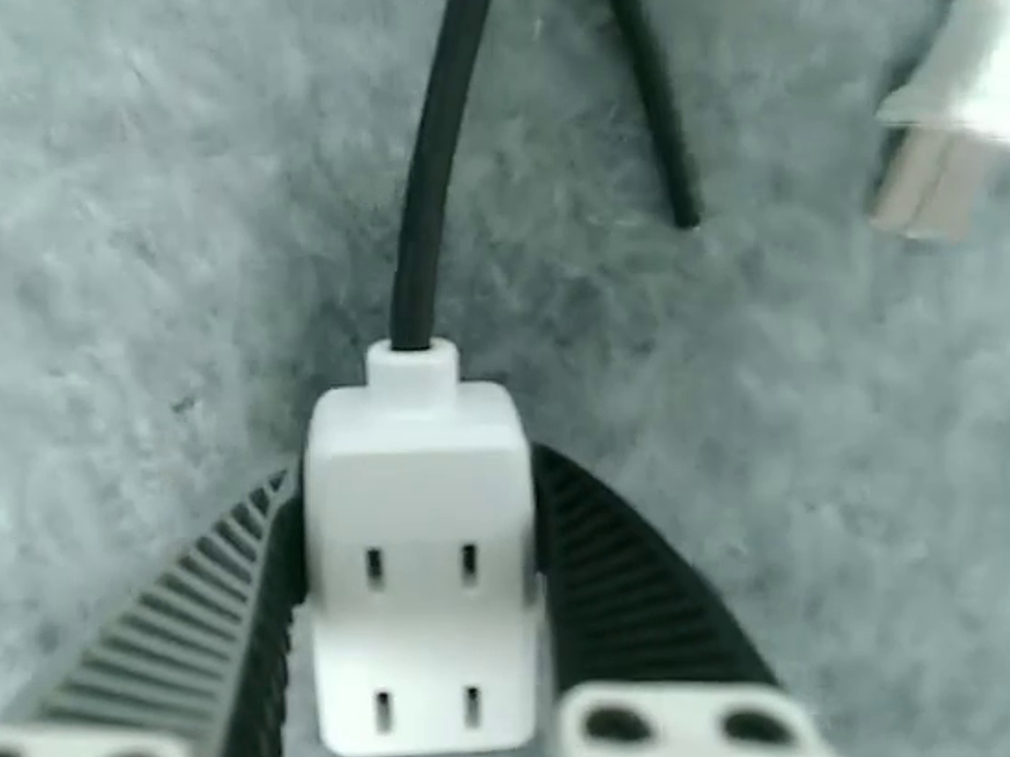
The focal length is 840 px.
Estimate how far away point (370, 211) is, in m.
0.114
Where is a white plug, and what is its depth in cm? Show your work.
Location: (423, 608)
Edge pixels: (307, 554), (532, 540)
Size in pixels = sqrt((532 - 307)^2 + (554 - 540)^2) = 225 px
Physical size: about 2.7 cm
Distance = focal length * physical size / size in pixels = 840 * 2.7 / 225 = 10.1 cm
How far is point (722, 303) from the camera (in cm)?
11.8
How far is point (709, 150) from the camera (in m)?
0.111
